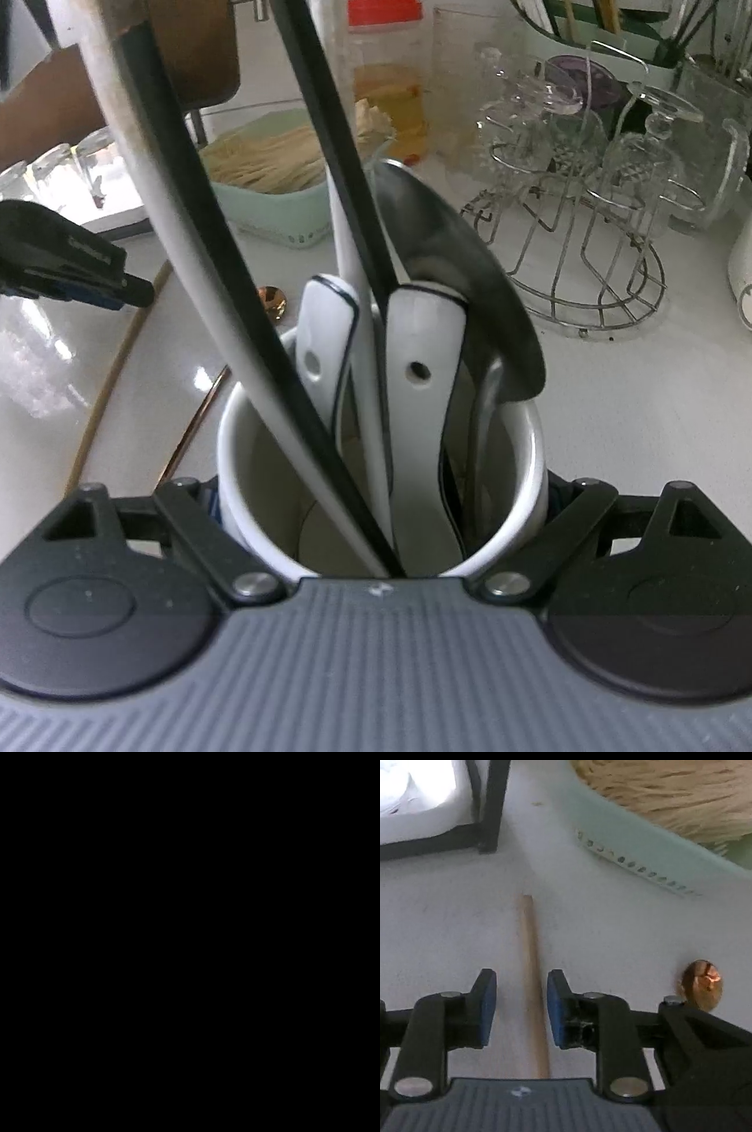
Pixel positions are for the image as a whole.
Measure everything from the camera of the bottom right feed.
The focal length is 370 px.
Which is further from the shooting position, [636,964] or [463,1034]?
[636,964]

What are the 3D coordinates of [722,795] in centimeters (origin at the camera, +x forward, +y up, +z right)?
(18.7, 8.4, 9.4)

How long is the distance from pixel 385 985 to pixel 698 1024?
5.64 inches

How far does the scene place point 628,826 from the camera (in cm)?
17.4

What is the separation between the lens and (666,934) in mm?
221

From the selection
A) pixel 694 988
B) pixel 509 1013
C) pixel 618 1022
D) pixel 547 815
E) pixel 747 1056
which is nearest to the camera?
pixel 747 1056

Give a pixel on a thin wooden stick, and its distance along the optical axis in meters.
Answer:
(534, 982), 0.187 meters

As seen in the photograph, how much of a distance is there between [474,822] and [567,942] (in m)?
0.086

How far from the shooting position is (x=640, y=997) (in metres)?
0.200

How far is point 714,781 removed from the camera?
187 millimetres

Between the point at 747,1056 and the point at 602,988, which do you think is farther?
the point at 602,988

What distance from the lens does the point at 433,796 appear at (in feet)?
0.655

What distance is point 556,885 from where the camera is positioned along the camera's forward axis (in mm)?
213

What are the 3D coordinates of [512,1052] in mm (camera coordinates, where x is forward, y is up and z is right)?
(171, -52, -25)

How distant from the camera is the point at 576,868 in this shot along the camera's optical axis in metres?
0.221

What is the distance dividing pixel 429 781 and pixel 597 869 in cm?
12.2

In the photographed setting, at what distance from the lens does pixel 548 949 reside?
19.6 cm

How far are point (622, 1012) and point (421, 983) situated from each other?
112 mm
